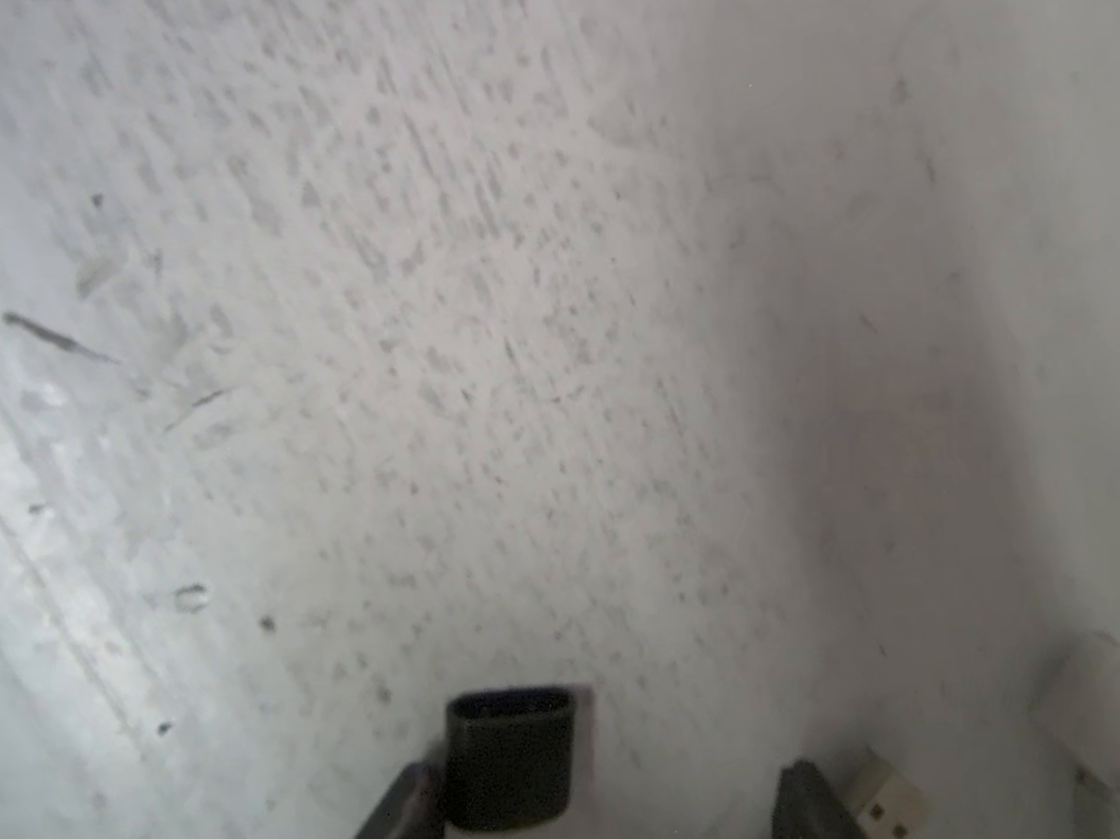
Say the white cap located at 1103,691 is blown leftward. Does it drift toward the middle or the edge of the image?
The middle
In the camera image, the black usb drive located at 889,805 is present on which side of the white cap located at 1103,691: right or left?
Left
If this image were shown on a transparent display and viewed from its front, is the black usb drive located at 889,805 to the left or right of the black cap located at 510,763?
Right
